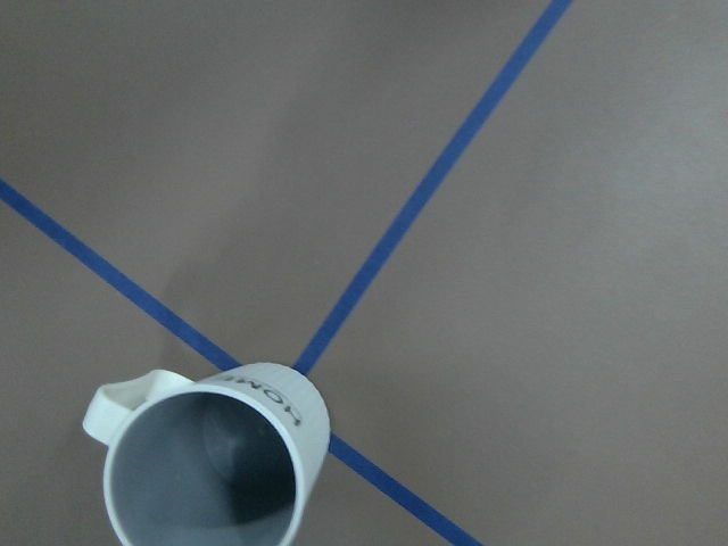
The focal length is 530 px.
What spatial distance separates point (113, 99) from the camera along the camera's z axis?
31.8 cm

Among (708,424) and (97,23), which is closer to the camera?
(708,424)

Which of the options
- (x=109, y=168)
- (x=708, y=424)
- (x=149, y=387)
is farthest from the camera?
(x=109, y=168)

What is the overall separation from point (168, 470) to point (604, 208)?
26.6 centimetres

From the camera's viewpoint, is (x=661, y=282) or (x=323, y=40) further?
(x=323, y=40)

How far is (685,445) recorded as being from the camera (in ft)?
0.93

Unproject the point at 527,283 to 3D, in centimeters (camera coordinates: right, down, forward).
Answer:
(9.0, 0.7, 29.3)

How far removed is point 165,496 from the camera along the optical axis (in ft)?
0.81

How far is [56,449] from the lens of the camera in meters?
0.31

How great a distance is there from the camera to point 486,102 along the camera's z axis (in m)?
0.30

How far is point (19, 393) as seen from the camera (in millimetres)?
314

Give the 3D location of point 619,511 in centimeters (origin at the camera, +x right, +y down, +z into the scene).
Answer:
(13.7, 13.0, 28.4)

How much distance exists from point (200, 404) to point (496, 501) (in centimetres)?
17.0

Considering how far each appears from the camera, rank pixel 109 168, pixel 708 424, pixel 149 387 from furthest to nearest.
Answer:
pixel 109 168 > pixel 708 424 > pixel 149 387

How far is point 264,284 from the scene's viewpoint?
0.30 meters

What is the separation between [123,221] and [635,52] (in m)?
0.31

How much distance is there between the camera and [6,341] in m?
0.32

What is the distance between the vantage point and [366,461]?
296 mm

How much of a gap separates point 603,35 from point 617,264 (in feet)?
0.42

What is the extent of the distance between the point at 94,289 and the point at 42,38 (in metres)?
0.16

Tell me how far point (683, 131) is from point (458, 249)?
0.14 meters

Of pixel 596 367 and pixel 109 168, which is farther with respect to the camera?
pixel 109 168

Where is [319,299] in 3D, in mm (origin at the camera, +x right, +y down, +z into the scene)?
(-27, 16, 302)
